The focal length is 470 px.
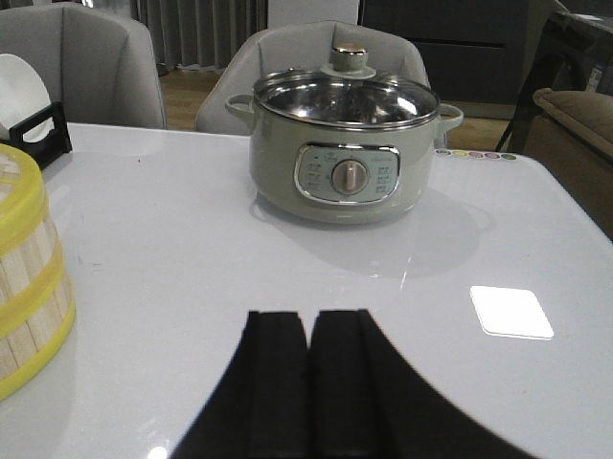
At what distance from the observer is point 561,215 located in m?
0.651

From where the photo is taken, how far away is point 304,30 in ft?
3.075

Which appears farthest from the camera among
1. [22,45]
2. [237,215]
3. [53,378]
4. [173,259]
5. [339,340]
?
[22,45]

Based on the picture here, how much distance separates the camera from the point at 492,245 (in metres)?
0.578

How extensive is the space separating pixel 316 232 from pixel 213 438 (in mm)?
506

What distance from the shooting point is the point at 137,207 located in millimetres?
605

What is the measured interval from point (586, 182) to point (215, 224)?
1108 mm

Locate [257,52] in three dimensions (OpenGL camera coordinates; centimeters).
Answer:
(-9.0, 32.3, -91.9)

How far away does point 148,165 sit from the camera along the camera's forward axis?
0.706 m

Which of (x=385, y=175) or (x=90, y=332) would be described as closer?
(x=90, y=332)

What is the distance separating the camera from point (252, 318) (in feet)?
0.364

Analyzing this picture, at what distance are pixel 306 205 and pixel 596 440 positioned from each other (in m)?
0.347

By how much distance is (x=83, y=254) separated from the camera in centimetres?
51.5

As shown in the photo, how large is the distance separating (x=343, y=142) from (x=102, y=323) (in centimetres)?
29.8

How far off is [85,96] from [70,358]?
0.692 meters

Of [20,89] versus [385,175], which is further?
[20,89]

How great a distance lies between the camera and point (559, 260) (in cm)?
55.8

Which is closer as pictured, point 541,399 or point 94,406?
point 94,406

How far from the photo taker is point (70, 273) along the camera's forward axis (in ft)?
1.598

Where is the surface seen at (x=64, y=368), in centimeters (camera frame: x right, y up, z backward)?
(-19.4, -12.2, -38.6)

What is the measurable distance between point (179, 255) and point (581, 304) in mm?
428

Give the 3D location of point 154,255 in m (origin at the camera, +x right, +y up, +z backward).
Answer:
(-0.164, -0.041, -0.521)

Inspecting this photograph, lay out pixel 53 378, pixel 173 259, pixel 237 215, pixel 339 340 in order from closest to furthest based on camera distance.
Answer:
pixel 339 340, pixel 53 378, pixel 173 259, pixel 237 215
